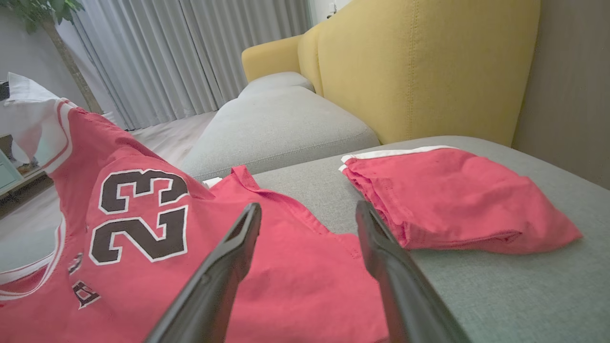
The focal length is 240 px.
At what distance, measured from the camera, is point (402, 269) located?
71mm

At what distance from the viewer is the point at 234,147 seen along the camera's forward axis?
0.62 metres

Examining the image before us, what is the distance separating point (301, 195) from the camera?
0.31 meters

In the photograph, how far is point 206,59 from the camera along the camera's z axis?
315.1cm

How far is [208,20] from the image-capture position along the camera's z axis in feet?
9.63

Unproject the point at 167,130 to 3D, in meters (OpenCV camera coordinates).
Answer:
(-1.710, -0.741, 2.881)

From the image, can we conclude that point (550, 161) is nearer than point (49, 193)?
Yes

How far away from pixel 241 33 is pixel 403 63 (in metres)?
3.31

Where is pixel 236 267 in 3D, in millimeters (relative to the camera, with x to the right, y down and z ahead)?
(-24, 26, 80)

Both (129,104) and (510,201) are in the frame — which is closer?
(510,201)

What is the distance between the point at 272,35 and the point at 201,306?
12.207ft

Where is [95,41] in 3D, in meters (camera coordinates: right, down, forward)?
(-2.712, -1.925, 2.877)

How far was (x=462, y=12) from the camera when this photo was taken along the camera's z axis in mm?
415

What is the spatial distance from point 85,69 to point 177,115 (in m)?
1.16

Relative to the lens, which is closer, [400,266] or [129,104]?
[400,266]

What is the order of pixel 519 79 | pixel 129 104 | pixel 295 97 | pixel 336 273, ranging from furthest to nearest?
pixel 129 104
pixel 295 97
pixel 519 79
pixel 336 273

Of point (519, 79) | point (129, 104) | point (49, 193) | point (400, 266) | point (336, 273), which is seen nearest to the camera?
point (400, 266)

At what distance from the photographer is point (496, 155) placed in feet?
1.12

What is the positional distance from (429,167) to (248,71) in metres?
2.81

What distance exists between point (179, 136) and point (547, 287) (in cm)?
282.5

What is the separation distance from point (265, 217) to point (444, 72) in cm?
47.4

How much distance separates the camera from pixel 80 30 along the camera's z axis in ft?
9.18

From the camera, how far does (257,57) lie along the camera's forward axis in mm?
2517
